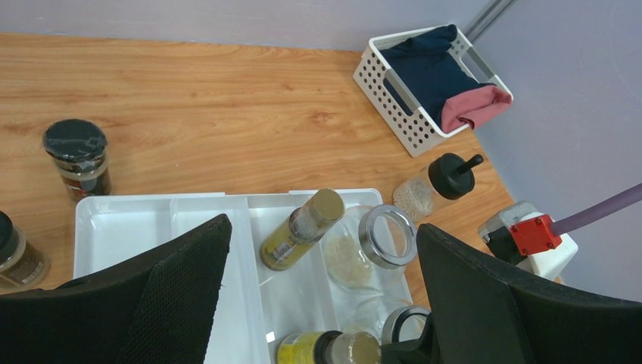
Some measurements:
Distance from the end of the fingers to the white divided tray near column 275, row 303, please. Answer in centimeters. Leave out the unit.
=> 25.3
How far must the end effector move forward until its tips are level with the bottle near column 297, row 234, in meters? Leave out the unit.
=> 0.075
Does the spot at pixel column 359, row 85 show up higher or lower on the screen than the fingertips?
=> higher
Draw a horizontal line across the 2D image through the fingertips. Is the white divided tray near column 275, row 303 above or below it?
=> below
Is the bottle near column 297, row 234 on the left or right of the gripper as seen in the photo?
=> left
